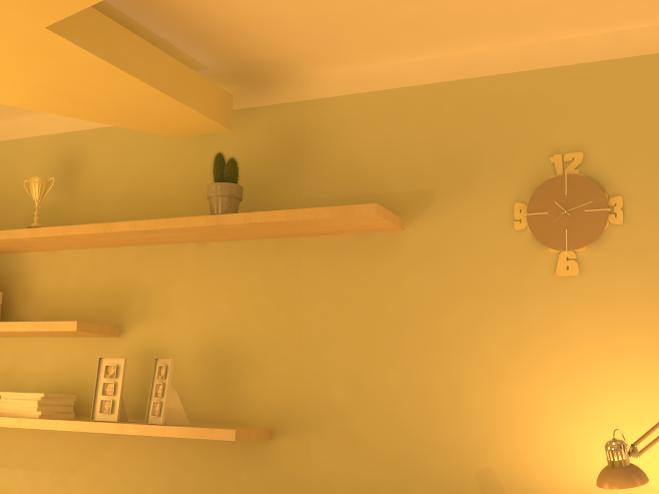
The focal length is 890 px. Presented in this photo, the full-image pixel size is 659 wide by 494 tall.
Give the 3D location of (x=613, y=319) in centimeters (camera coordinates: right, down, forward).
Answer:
(94, 24, 303)

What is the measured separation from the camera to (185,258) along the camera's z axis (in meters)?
3.73

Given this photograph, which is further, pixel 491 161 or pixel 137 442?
pixel 137 442

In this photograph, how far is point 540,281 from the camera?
314 cm

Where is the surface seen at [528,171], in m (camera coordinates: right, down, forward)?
(0.70, -0.27, 3.23)

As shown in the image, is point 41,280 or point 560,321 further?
point 41,280

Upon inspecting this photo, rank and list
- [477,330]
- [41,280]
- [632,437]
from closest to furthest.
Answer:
[632,437], [477,330], [41,280]

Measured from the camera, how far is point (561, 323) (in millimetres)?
3091

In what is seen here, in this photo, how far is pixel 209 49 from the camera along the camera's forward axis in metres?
3.39

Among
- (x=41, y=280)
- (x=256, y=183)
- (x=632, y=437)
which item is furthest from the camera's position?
(x=41, y=280)

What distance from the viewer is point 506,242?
3.21 metres

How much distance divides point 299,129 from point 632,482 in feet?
6.13

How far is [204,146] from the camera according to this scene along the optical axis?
379 cm

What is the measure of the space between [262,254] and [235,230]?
19cm

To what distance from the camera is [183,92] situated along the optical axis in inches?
129

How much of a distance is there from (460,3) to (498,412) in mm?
1389

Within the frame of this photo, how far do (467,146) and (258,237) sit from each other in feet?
2.93

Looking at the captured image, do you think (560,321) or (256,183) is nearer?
(560,321)

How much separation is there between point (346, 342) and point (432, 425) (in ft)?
1.48

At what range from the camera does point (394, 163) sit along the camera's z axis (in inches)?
135

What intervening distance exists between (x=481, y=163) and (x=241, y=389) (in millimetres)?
1271

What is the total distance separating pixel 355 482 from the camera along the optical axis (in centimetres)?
327

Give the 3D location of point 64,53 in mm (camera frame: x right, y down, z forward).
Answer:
(-845, -617, 2807)
